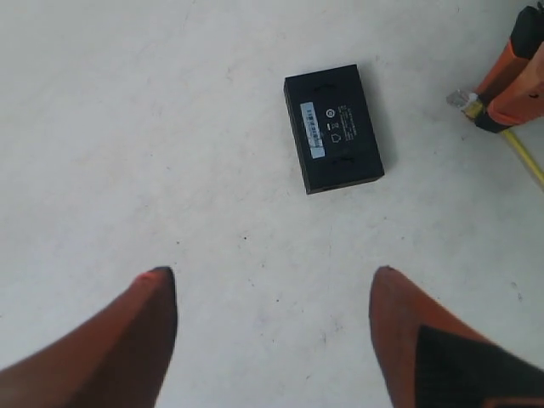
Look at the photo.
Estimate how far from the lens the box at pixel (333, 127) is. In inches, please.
Estimated at 11.4 in.
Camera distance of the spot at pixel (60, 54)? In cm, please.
Estimated at 31.9 cm.
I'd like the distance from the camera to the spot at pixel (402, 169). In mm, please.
307 mm, roughly.
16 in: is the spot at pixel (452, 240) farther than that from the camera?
no
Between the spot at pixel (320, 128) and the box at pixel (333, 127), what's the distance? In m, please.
My estimate is 0.009 m.
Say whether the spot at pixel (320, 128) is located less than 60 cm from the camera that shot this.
yes
